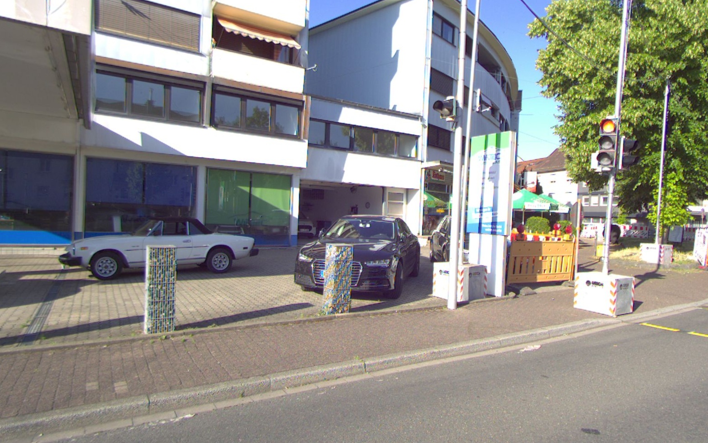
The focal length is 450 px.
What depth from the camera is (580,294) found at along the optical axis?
7.87 m

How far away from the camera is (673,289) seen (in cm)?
1003

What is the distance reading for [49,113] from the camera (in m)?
13.7

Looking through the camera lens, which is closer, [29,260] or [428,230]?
[29,260]

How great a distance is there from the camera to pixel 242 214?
1742 centimetres

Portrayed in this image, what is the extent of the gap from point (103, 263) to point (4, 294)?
6.44 ft

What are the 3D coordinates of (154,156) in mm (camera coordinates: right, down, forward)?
(-6859, -2147, 15777)

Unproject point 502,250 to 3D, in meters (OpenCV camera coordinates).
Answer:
(3.47, 0.64, 10.37)

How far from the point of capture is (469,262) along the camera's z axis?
8.17m

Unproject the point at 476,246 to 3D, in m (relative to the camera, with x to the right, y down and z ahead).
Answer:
(2.46, 0.49, 8.93)

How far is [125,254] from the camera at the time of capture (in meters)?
9.65

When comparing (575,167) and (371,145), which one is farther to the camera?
(371,145)

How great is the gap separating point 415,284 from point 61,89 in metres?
9.17

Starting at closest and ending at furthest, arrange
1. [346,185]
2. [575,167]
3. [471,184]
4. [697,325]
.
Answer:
[697,325]
[471,184]
[575,167]
[346,185]

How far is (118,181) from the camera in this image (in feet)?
50.3

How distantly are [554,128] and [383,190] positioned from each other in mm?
7929

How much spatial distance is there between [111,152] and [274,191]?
5.74 m

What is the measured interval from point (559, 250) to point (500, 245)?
2892 mm

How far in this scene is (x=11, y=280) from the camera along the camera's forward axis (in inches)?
345

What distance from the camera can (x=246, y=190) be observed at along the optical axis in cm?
1750

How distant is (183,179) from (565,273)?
12835 mm

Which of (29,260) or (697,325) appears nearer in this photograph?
(697,325)

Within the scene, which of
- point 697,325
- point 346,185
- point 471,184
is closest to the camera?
point 697,325
